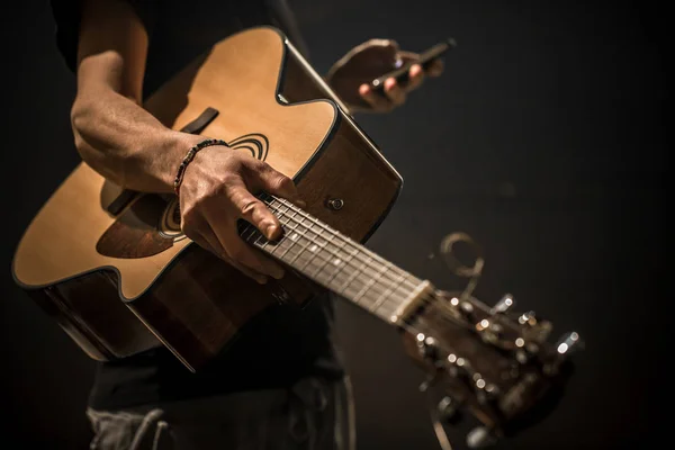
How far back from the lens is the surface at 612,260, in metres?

1.171 m

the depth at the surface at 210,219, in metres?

0.550 m

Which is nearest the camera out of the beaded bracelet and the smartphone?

The beaded bracelet

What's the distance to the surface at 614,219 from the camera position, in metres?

1.175 m

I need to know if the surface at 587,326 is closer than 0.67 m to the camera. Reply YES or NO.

NO

